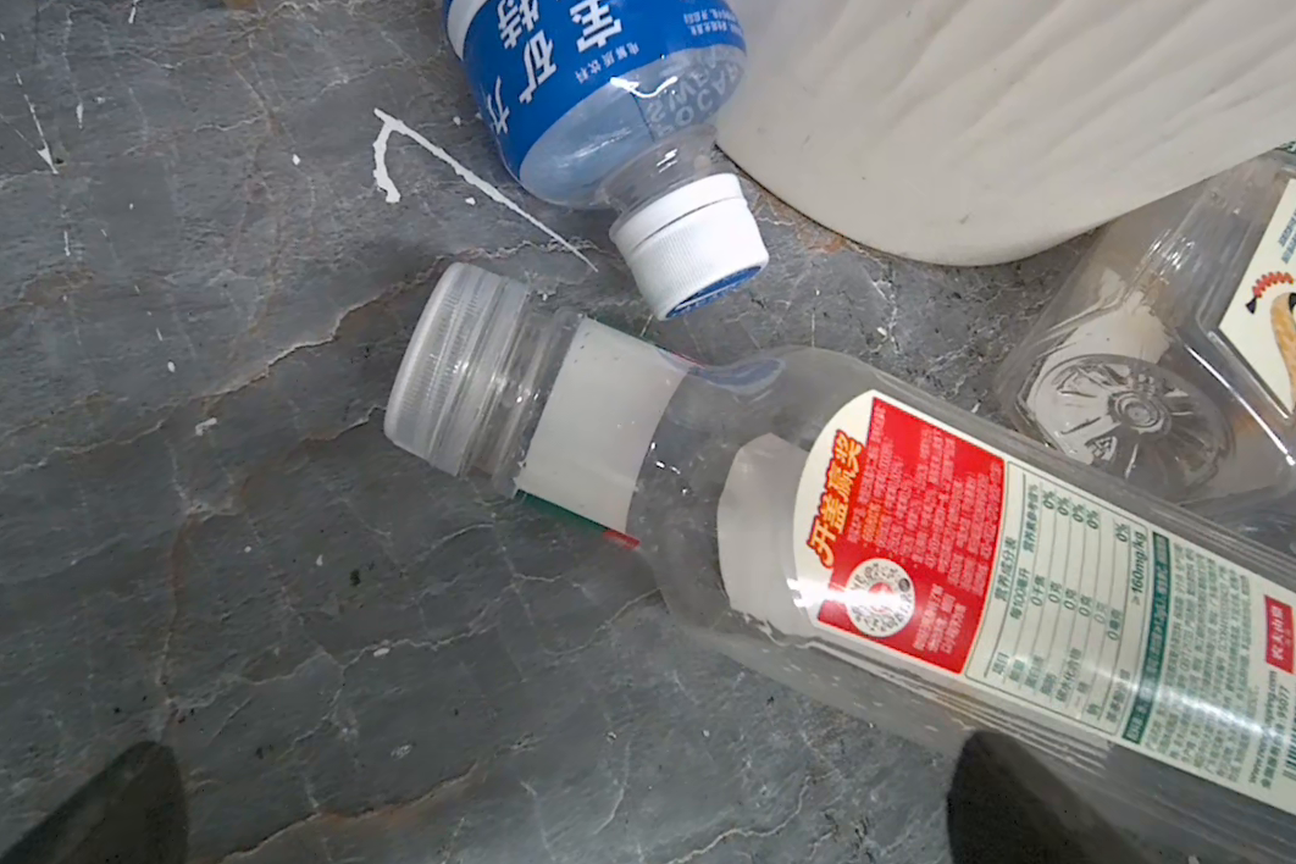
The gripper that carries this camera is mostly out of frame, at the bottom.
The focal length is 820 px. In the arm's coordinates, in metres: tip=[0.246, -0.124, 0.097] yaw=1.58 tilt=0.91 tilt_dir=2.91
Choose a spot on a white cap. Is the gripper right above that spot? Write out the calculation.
White cap: pixel (691, 247)
Where the gripper would land: (444, 760)
Gap right in the image ≈ 0.041 m
Gap up in the image ≈ 0.095 m
Image right, in the arm's axes = (cos(yaw), sin(yaw)) = (cos(1.58), sin(1.58)) = (-0.009, 1.000)
Image up, in the arm's axes = (-sin(yaw), cos(yaw)) = (-1.000, -0.009)
Move = gap right × image right + gap up × image up = 0.041 × (-0.009, 1.000) + 0.095 × (-1.000, -0.009) = (-0.095, 0.040) m
Goal = tip + move = (0.246, -0.124) + (-0.095, 0.040) = (0.151, -0.084) m
Distance to move = √((-0.095)² + 0.040²) = 0.103 m
Lined up (within 0.02 m)? 0.103 ≥ 0.02, so no
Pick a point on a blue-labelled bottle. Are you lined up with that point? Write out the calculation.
Blue-labelled bottle: pixel (593, 33)
Where the gripper would land: (444, 760)
Gap right in the image ≈ 0.014 m
Gap up in the image ≈ 0.129 m
Image right, in the arm's axes = (cos(yaw), sin(yaw)) = (cos(1.58), sin(1.58)) = (-0.009, 1.000)
Image up, in the arm's axes = (-sin(yaw), cos(yaw)) = (-1.000, -0.009)
Move = gap right × image right + gap up × image up = 0.014 × (-0.009, 1.000) + 0.129 × (-1.000, -0.009) = (-0.129, 0.013) m
Goal = tip + move = (0.246, -0.124) + (-0.129, 0.013) = (0.117, -0.111) m
Distance to move = √((-0.129)² + 0.013²) = 0.130 m
Lined up (within 0.02 m)? 0.130 ≥ 0.02, so no
